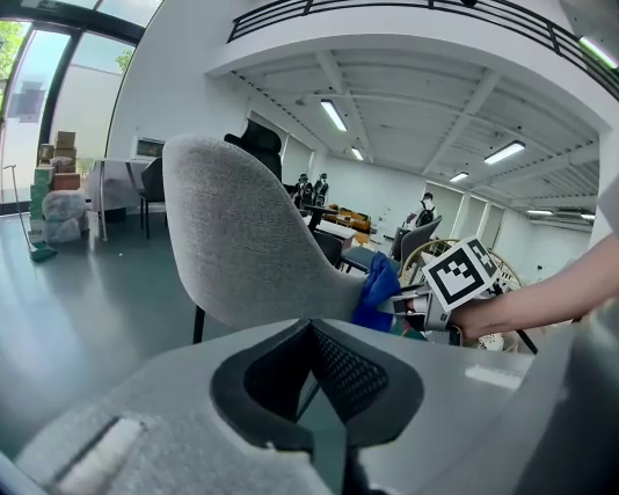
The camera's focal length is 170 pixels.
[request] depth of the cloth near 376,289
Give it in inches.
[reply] 10.6 in.
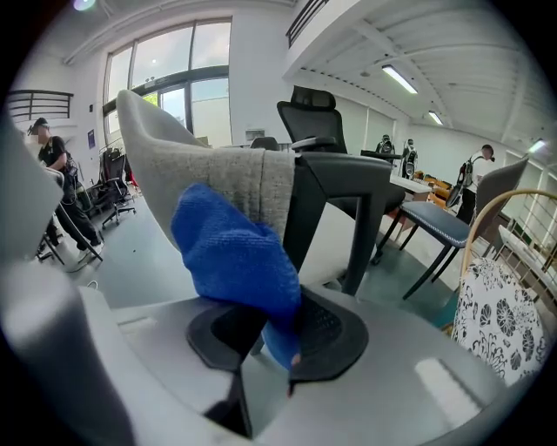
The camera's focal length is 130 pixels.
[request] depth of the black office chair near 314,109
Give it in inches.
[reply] 29.4 in.
